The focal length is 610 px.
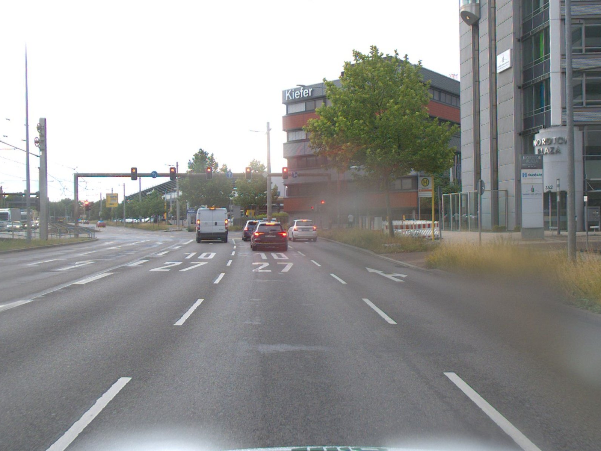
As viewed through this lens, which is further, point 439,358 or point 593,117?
point 593,117

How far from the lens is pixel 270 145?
68.6 meters

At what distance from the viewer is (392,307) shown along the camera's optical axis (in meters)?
11.0

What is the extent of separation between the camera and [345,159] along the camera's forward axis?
108 ft

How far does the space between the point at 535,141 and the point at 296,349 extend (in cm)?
4310

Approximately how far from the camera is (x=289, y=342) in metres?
7.77

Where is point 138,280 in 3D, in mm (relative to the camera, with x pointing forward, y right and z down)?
(15434, -4109, 1326)

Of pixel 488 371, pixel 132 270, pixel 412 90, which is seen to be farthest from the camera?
pixel 412 90

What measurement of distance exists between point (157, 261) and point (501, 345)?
55.6 feet

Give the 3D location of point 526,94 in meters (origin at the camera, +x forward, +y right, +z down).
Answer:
(46.58, 17.41, -9.67)

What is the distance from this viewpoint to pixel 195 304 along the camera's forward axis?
11011 mm

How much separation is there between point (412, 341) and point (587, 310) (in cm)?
400

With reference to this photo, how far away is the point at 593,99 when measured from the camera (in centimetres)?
4137

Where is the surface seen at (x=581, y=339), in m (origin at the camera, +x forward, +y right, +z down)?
(7.99, 3.72, 1.44)

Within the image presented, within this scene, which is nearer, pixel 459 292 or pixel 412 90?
pixel 459 292

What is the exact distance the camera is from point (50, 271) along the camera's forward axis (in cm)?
1765

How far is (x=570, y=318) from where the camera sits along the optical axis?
979 cm

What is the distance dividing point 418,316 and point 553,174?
1353 inches

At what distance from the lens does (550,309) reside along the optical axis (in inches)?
430

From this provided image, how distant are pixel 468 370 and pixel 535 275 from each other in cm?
758

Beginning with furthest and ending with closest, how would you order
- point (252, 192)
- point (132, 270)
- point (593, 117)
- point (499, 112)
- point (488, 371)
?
1. point (252, 192)
2. point (499, 112)
3. point (593, 117)
4. point (132, 270)
5. point (488, 371)

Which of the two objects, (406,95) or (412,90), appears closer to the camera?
(406,95)

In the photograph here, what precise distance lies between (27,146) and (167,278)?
2020cm
